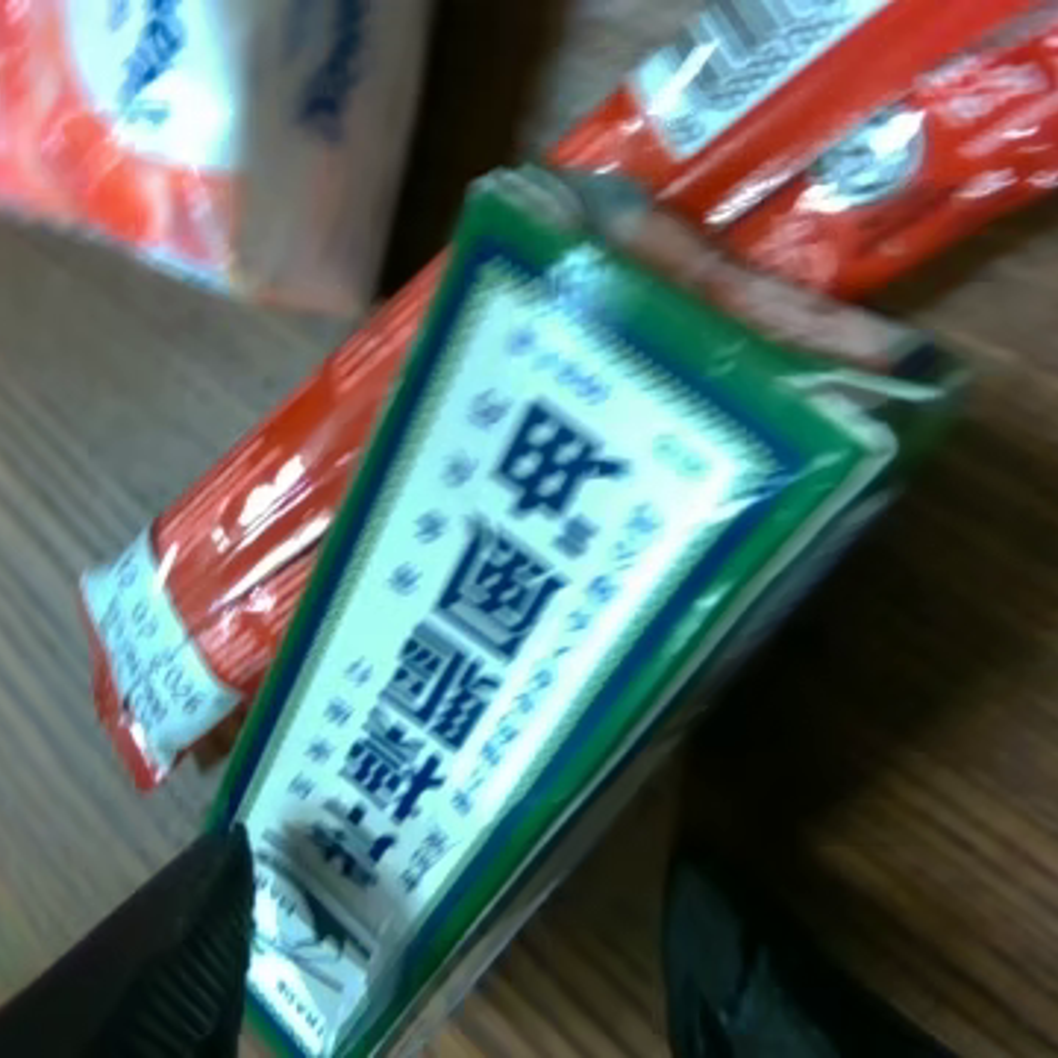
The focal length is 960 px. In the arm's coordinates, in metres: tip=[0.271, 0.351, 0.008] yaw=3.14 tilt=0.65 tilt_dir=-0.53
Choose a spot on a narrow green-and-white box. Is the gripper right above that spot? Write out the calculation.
Narrow green-and-white box: pixel (551, 589)
Spot straight below the gripper: (453, 875)
Gap right in the picture ≈ 0.018 m
Gap up in the picture ≈ 0.033 m
Picture right, in the arm's axes = (cos(yaw), sin(yaw)) = (cos(3.14), sin(3.14)) = (-1.000, 0.002)
Picture up, in the arm's axes = (-sin(yaw), cos(yaw)) = (-0.002, -1.000)
Move = gap right × picture right + gap up × picture up = 0.018 × (-1.000, 0.002) + 0.033 × (-0.002, -1.000) = (-0.018, -0.033) m
Target = tip + move = (0.271, 0.351) + (-0.018, -0.033) = (0.253, 0.318) m
Length of the move = √((-0.018)² + (-0.033)²) = 0.038 m
Lined up (within 0.02 m)? 0.038 ≥ 0.02, so no
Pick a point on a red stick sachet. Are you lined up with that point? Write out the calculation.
Red stick sachet: pixel (271, 559)
Spot straight below the gripper: (453, 875)
Gap right in the picture ≈ -0.031 m
Gap up in the picture ≈ 0.028 m
Picture right, in the arm's axes = (cos(yaw), sin(yaw)) = (cos(3.14), sin(3.14)) = (-1.000, 0.002)
Picture up, in the arm's axes = (-sin(yaw), cos(yaw)) = (-0.002, -1.000)
Move = gap right × picture right + gap up × picture up = -0.031 × (-1.000, 0.002) + 0.028 × (-0.002, -1.000) = (0.031, -0.028) m
Target = tip + move = (0.271, 0.351) + (0.031, -0.028) = (0.302, 0.323) m
Length of the move = √(0.031² + (-0.028)²) = 0.042 m
Lined up (within 0.02 m)? 0.042 ≥ 0.02, so no
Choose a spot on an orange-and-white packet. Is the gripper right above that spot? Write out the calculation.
Orange-and-white packet: pixel (113, 119)
Spot straight below the gripper: (453, 875)
Gap right in the picture ≈ -0.031 m
Gap up in the picture ≈ 0.075 m
Picture right, in the arm's axes = (cos(yaw), sin(yaw)) = (cos(3.14), sin(3.14)) = (-1.000, 0.002)
Picture up, in the arm's axes = (-sin(yaw), cos(yaw)) = (-0.002, -1.000)
Move = gap right × picture right + gap up × picture up = -0.031 × (-1.000, 0.002) + 0.075 × (-0.002, -1.000) = (0.031, -0.075) m
Target = tip + move = (0.271, 0.351) + (0.031, -0.075) = (0.302, 0.276) m
Length of the move = √(0.031² + (-0.075)²) = 0.081 m
Lined up (within 0.02 m)? 0.081 ≥ 0.02, so no
